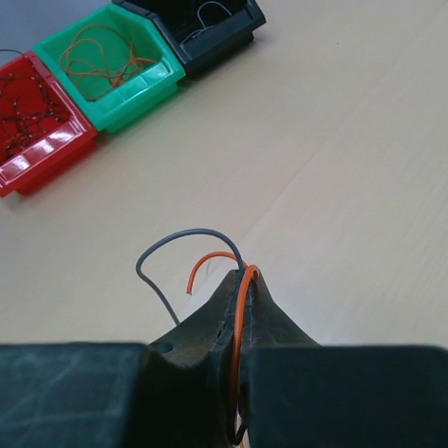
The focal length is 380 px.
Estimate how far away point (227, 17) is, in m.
0.49
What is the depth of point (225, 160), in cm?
35.8
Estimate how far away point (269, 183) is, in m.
0.32
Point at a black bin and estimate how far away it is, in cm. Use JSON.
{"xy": [204, 32], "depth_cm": 43.9}
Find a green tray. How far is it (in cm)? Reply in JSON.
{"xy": [111, 113], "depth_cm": 40.5}
